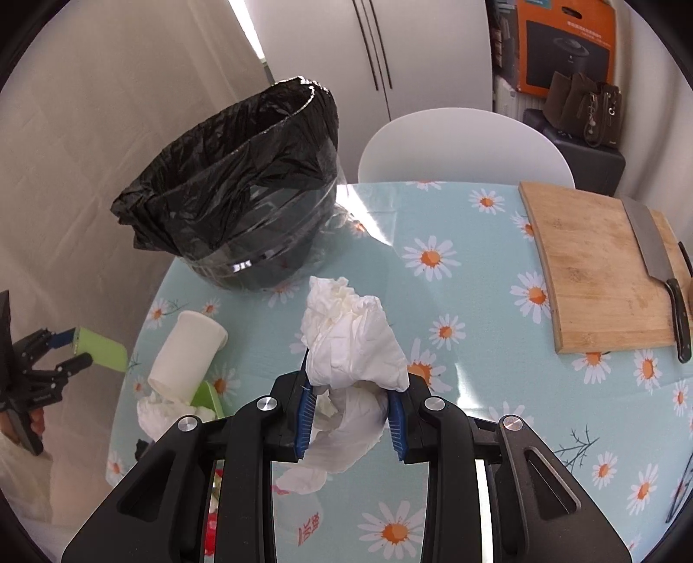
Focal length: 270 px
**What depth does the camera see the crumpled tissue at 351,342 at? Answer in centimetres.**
Around 8.4 centimetres

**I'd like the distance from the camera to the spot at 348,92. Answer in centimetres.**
Around 98.6 centimetres

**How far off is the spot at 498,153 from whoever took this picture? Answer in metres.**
Around 0.352 metres

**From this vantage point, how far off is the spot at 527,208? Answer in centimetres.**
Around 28.9 centimetres

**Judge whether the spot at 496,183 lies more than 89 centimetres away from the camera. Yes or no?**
No

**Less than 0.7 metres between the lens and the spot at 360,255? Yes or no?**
Yes

